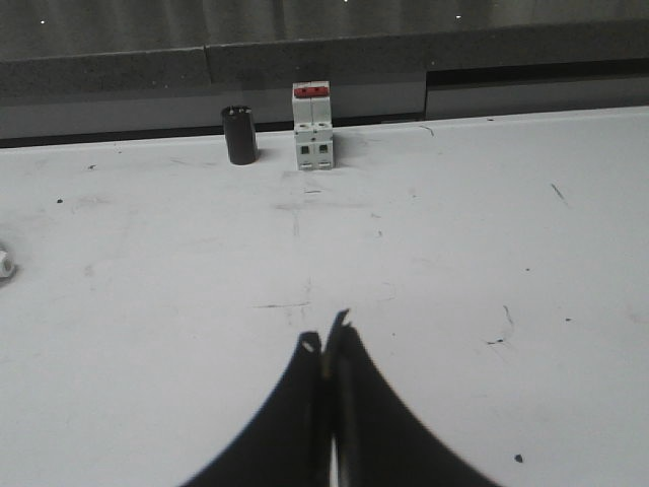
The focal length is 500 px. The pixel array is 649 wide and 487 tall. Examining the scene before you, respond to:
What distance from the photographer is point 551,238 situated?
378 millimetres

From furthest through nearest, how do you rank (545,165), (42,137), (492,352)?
(42,137) > (545,165) > (492,352)

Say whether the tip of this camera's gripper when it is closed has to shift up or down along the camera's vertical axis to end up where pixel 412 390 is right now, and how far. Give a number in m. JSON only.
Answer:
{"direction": "down", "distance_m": 0.056}

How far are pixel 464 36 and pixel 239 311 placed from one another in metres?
0.353

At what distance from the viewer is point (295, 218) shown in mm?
422

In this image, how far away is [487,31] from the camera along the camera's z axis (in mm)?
493

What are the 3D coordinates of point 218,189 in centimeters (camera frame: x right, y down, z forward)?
(-9.6, -4.0, 46.8)

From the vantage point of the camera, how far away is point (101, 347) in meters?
0.317

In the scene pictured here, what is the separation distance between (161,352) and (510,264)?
244 mm

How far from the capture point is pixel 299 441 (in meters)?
0.071

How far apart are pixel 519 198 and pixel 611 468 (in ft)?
0.776

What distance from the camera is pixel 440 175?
0.464m

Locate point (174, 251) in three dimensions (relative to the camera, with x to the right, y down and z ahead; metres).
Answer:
(-0.115, 0.015, 0.395)

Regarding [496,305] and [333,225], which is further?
[333,225]

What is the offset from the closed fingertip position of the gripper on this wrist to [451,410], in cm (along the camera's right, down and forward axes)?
(6.6, 6.3, 15.1)

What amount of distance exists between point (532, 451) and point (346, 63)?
394mm

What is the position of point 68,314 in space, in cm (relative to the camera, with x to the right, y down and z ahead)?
(-17.2, 5.6, 34.3)

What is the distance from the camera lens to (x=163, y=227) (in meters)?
0.422

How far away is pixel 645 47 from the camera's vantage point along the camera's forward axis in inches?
19.74

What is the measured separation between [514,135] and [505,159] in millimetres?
55

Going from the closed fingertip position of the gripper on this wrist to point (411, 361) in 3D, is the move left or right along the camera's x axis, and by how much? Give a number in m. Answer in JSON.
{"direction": "right", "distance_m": 0.050}

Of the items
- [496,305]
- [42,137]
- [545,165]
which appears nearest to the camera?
[496,305]

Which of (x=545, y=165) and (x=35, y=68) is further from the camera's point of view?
(x=35, y=68)

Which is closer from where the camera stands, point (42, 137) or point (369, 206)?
point (369, 206)

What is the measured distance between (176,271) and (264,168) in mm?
160

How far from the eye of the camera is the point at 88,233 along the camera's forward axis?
0.421 meters

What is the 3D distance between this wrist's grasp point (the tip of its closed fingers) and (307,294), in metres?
0.230
